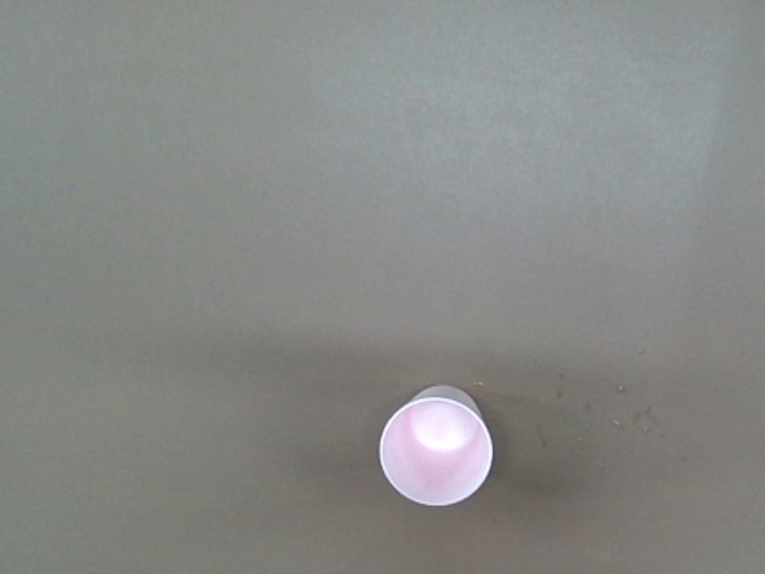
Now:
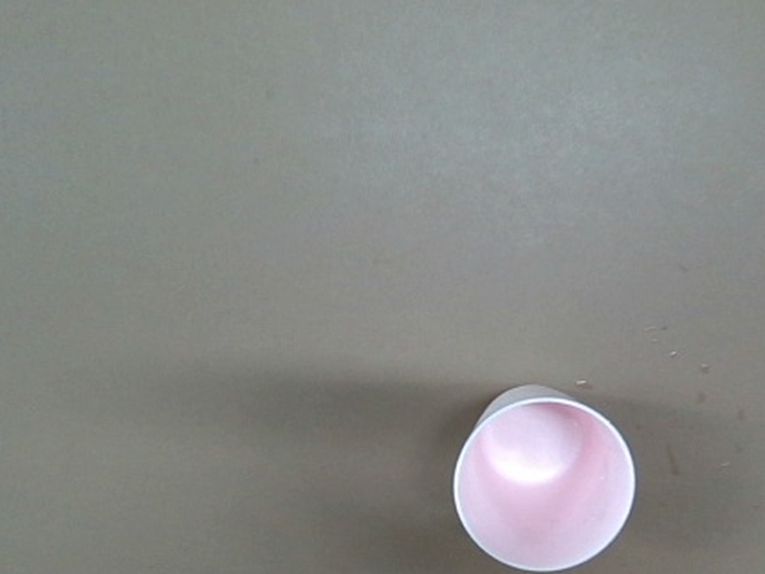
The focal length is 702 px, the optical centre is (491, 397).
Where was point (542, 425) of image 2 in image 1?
[449, 412]
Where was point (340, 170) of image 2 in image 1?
[313, 241]
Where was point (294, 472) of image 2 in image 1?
[285, 441]
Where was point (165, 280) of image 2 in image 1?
[197, 312]
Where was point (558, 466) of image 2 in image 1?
[459, 440]
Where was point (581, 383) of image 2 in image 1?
[478, 384]
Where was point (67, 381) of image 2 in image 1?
[132, 379]
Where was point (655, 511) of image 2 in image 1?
[531, 471]
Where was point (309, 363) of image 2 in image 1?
[294, 368]
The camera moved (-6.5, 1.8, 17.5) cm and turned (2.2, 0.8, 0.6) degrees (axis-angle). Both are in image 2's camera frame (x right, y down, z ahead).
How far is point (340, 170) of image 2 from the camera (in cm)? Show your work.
In image 1: (313, 241)
Lens distortion: small
Without the rotation = (313, 241) rotated by (-2.2, -0.8, -0.6) degrees = (302, 270)
Disparity in y = 270 − 170 = 100 px
Pixels from centre = 270 − 397 = -127 px
Depth = (focal length × move down − pixels from centre × move ahead) / disparity = (702 × 1.8 − (-127) × 17.5) / 100 = (1263.6 − (-2222.5)) / 100 = 3486.1 / 100 = 34.9 cm
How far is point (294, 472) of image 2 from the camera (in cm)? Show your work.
In image 1: (285, 441)
Lens distortion: small
Without the rotation = (285, 441) rotated by (-2.2, -0.8, -0.6) degrees = (274, 471)
Disparity in x = 274 − 294 = -20 px
Pixels from centre = 274 − 491 = -217 px
Depth = (focal length × move right − pixels from centre × move ahead) / disparity = (702 × (-6.5) − (-217) × 17.5) / (-20) = (-4563 − (-3797.5)) / (-20) = -765.5 / (-20) = 38.3 cm
